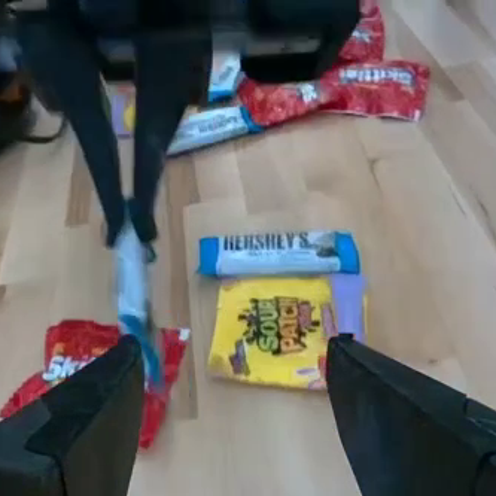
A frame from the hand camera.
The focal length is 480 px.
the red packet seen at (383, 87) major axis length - 7.4 centimeters.
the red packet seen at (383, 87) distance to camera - 36.9 centimeters.
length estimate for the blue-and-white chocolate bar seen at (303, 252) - 9.3 centimeters.
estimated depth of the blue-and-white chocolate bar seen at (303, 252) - 28.2 centimeters.
